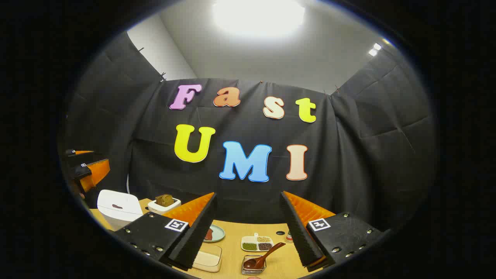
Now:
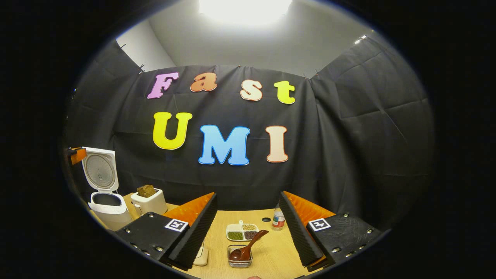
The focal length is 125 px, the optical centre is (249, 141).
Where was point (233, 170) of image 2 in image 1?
[253, 186]
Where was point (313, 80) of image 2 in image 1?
[333, 97]
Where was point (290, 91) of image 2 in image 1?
[311, 109]
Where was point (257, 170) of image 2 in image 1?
[277, 187]
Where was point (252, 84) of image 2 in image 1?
[274, 101]
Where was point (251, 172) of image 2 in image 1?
[270, 189]
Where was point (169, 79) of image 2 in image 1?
[192, 91]
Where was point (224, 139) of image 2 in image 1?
[246, 156]
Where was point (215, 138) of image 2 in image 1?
[237, 155]
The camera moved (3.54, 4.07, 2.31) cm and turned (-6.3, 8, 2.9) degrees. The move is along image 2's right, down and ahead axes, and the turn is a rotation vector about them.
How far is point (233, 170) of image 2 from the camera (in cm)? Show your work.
Match in image 1: (253, 186)
Lens distortion: too large to triangulate
Estimated depth ≈ 81.3 cm
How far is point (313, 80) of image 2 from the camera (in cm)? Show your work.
Match in image 1: (333, 97)
Lens distortion: too large to triangulate
Estimated depth ≈ 101.0 cm
